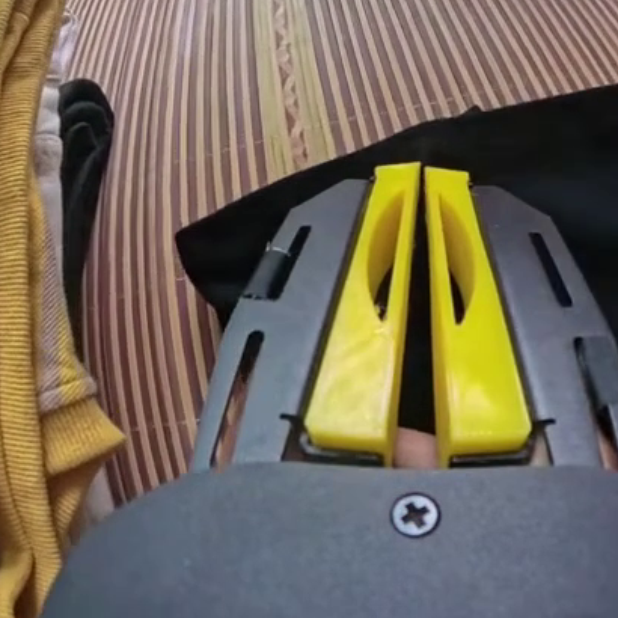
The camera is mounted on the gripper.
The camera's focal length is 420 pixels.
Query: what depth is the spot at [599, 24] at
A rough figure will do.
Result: Around 246 mm.
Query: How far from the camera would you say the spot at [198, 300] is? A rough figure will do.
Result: Around 272 mm.
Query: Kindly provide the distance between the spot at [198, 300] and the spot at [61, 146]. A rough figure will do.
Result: Around 127 mm.
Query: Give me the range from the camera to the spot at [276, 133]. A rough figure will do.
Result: Around 283 mm.
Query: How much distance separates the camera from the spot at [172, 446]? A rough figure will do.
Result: Around 261 mm.
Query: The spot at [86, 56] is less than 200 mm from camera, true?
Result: No.
